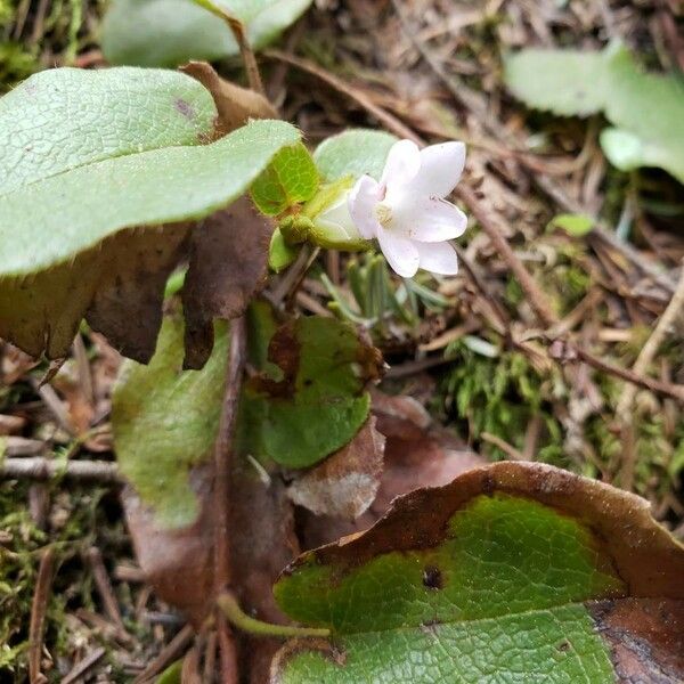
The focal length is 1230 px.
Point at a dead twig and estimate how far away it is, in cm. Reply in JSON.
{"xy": [348, 92], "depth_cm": 16.9}
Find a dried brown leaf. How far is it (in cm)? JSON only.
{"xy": [222, 273], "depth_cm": 13.2}
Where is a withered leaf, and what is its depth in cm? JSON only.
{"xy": [401, 464], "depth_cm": 14.7}
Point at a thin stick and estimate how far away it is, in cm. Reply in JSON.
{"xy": [224, 486], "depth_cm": 14.3}
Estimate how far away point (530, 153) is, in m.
0.178
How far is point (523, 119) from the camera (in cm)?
18.2
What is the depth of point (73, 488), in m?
0.146
